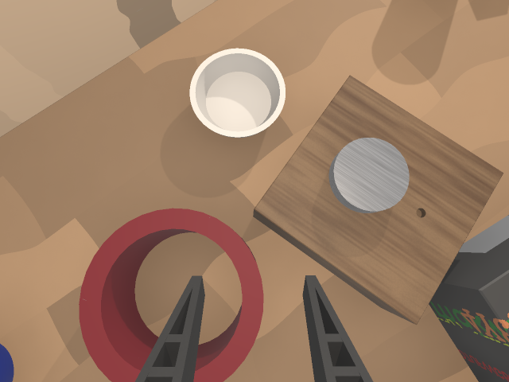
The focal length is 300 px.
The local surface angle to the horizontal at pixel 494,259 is 90 degrees.
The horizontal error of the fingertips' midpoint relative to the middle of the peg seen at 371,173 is 8.6 cm.
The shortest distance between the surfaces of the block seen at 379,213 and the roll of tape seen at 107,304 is 1.7 cm.
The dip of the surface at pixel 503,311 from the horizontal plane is 0 degrees.
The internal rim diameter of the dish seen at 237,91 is 6.0 cm.
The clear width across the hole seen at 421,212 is 0.6 cm.
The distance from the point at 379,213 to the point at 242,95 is 13.1 cm.
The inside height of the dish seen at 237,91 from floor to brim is 1.5 cm.
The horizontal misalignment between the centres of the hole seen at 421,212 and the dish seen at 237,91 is 14.0 cm.
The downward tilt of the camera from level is 80 degrees.
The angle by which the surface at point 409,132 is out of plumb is 90 degrees.
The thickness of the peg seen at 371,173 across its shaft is 4.2 cm.
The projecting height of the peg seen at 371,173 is 1.0 cm.
